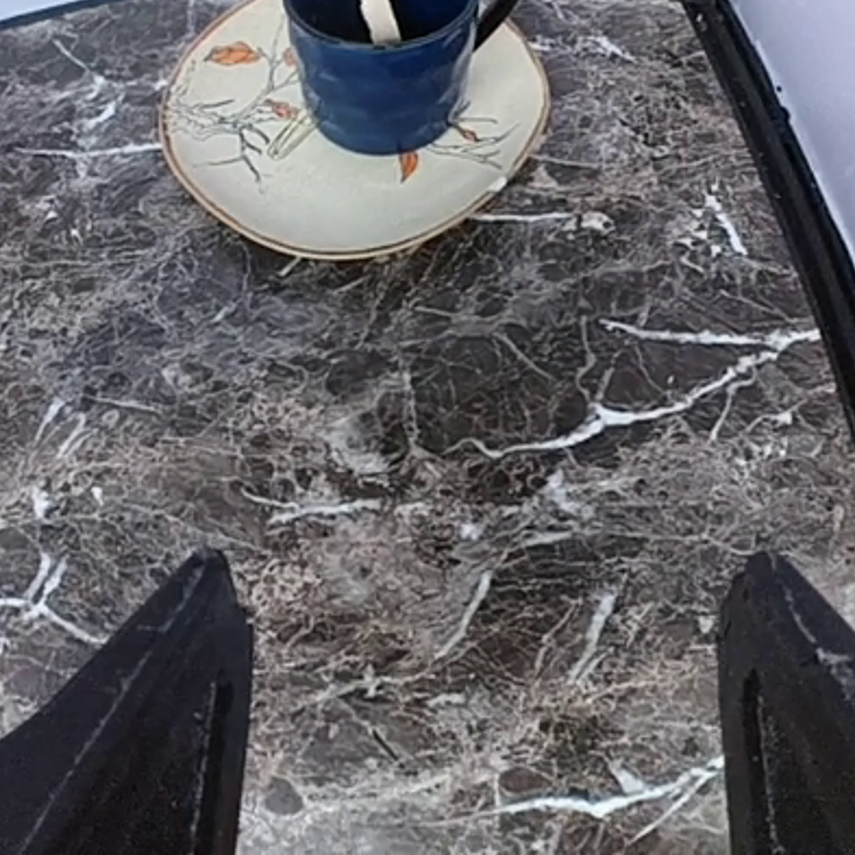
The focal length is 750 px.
Query: How far must I push the gripper forward so the fingertips line up with the blue cup?
Result: 11.1 inches
Query: How far must I push the gripper forward so the fingertips line up with the patterned saucer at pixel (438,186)?
Result: 11.9 inches
Query: What planar move lines the claw up with the blue cup, no forward motion?
Result: 1.9 inches to the left, 1.6 inches up
Query: Need the left-right offset of the patterned saucer wrt the fingertips.
Result: 0.9 inches to the left
